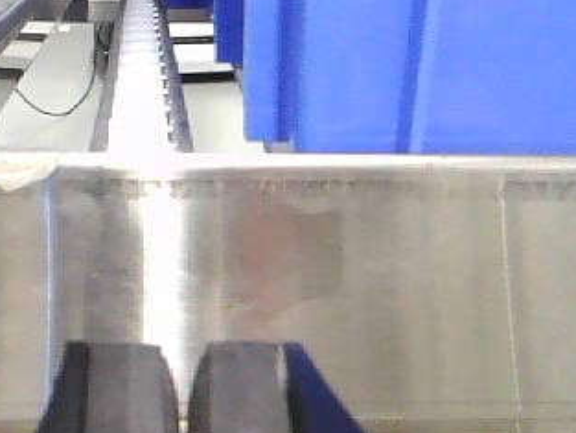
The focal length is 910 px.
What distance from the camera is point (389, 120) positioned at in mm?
223

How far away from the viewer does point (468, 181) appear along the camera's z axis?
0.237 metres

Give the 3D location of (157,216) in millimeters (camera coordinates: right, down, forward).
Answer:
(-31, 0, 220)

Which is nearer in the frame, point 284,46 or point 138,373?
point 138,373

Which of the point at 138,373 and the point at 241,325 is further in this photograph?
the point at 241,325

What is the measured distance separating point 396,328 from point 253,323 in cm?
3.4

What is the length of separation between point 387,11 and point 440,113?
28 millimetres

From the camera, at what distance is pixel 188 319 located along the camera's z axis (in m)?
0.229

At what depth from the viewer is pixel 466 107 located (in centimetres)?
22.5

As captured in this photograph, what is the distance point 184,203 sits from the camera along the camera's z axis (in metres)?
0.222

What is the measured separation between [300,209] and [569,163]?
65mm

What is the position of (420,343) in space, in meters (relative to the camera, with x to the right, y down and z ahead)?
(0.032, 0.031, 0.229)

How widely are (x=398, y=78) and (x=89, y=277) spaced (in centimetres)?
8.7

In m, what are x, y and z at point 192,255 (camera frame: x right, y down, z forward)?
(-0.023, 0.010, 0.222)

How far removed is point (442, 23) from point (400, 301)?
0.067 metres

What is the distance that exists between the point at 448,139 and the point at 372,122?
1.9cm

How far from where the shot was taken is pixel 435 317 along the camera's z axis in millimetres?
226

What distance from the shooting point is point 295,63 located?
216mm

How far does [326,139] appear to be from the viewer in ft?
0.719

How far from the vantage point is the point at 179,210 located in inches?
8.73
